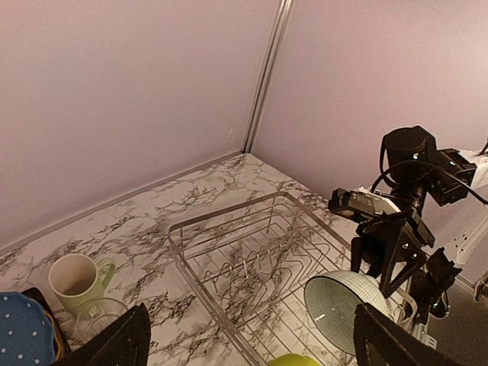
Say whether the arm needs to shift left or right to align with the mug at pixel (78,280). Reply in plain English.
Relative to my fingers, the mug at pixel (78,280) is on my left.

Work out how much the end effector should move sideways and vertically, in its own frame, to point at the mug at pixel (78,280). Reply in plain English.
To line the gripper up with the mug at pixel (78,280) in its own frame, it should move 28.3 centimeters to the left and 19.3 centimeters down.

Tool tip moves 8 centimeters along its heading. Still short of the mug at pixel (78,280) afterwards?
Yes.

